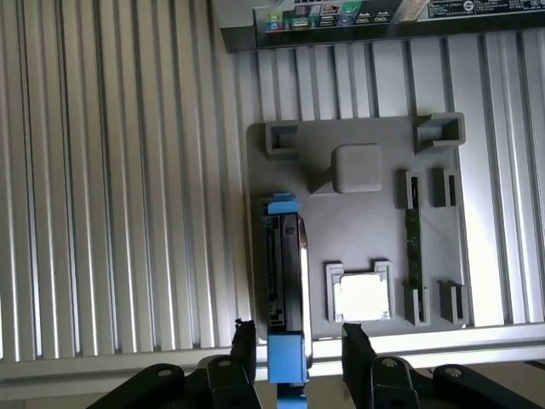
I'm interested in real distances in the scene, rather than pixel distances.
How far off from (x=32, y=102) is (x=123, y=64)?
103 mm

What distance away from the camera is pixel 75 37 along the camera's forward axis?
1.140ft

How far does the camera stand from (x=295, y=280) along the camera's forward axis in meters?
0.184

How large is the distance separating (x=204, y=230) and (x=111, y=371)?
174 mm

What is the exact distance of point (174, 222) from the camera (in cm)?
34.1

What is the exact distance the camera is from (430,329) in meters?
0.333

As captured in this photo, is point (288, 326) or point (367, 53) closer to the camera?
point (288, 326)

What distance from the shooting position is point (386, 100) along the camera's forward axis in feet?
1.124

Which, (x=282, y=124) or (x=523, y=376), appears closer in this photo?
(x=282, y=124)

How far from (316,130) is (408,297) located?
0.185 meters

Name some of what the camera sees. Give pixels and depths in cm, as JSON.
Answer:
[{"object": "memory stick", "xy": [412, 246], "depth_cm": 31.9}, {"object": "small square silver chip", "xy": [362, 296], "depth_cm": 31.5}, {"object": "holder plate", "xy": [365, 218], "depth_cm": 33.1}, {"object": "disk", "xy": [283, 265], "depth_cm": 18.4}]

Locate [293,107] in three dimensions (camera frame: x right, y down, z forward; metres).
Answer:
(0.022, -0.103, 0.344)

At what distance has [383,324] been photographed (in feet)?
1.085

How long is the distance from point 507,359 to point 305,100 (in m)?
0.331

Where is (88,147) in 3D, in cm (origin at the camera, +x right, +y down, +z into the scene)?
(-18.9, -6.3, 34.3)

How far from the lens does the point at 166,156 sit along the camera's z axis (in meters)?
0.343

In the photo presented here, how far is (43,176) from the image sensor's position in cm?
34.3

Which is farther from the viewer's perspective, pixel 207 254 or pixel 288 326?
pixel 207 254
